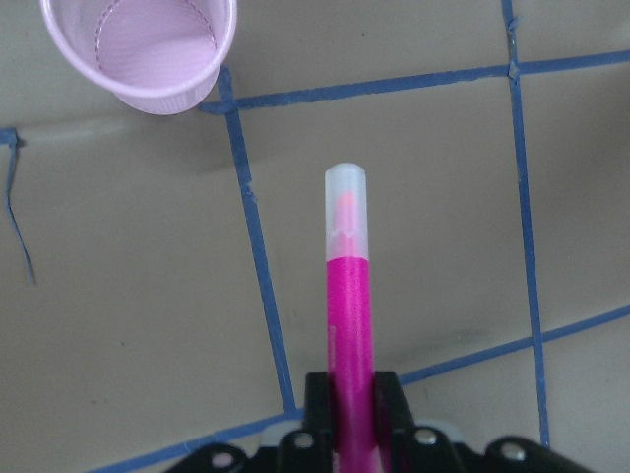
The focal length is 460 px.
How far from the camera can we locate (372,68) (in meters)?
0.354

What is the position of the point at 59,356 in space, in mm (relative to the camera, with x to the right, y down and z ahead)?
(-182, 84, 322)

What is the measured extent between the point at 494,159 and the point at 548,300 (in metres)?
0.145

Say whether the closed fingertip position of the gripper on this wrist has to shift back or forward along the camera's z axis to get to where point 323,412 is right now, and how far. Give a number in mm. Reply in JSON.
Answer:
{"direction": "back", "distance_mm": 30}

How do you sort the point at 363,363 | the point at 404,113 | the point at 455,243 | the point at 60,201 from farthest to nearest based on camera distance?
1. the point at 455,243
2. the point at 404,113
3. the point at 60,201
4. the point at 363,363

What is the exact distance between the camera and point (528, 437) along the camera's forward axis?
442 millimetres

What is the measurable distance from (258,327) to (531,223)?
25.7 cm

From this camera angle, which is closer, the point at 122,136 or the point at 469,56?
the point at 122,136

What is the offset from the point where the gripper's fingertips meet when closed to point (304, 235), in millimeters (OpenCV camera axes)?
(-21, -59, 197)

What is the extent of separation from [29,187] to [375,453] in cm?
28.3

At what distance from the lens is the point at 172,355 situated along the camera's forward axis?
343mm

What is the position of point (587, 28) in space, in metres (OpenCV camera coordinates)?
(0.237, -0.183, 0.399)

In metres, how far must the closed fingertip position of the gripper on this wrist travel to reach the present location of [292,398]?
0.227

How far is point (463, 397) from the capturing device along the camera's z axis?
41.6 cm

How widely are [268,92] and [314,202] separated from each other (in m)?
0.089

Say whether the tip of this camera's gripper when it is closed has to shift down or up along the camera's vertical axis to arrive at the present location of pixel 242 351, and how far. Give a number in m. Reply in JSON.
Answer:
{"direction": "down", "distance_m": 0.032}

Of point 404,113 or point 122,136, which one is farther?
point 404,113

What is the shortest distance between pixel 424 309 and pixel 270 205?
161 mm

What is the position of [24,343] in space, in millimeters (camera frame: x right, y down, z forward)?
(-203, 74, 315)

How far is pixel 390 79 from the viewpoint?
0.359 meters

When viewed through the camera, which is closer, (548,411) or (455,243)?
(455,243)

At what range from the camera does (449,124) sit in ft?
1.236

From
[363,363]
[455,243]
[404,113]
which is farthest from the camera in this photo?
[455,243]

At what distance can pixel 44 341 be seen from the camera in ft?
1.045

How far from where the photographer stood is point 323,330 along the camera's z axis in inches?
14.63

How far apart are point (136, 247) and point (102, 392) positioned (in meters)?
0.109

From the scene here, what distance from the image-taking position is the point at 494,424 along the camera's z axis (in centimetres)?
42.9
